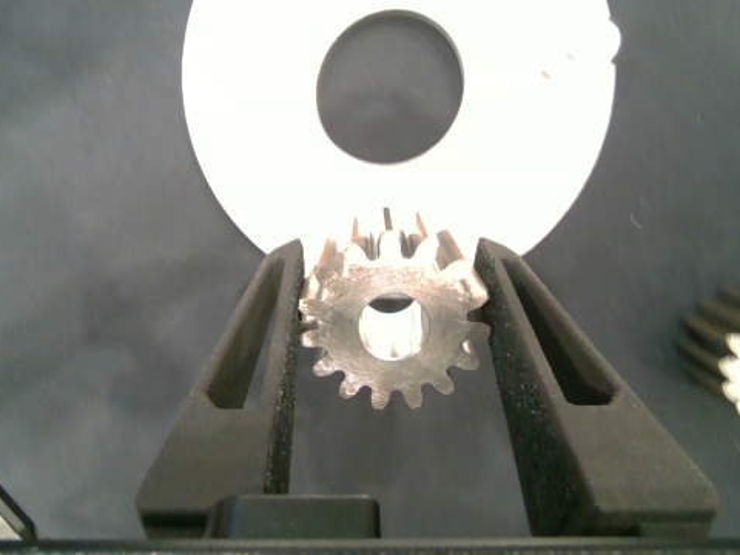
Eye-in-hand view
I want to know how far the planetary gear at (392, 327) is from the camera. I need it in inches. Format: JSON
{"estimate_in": 4.4}

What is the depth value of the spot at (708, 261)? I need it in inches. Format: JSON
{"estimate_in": 7.0}

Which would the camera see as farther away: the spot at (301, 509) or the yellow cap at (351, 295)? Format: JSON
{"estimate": null}

